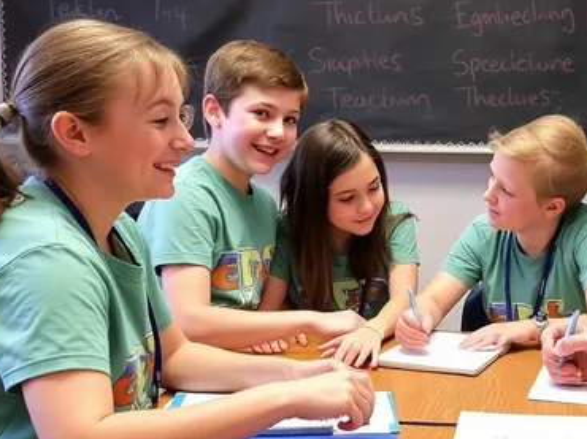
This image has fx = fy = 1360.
depth at the point at x=5, y=293	1.43 meters
the point at x=26, y=216 z distance from camera	1.49 meters
the open notebook seen at x=313, y=427 depth estimate	1.60 meters
measured depth of the point at x=140, y=81	1.58 meters
sensor-to-point at x=76, y=108 distance	1.54 meters
the open notebook seen at x=313, y=427 distance from the point at x=26, y=216	0.41 meters
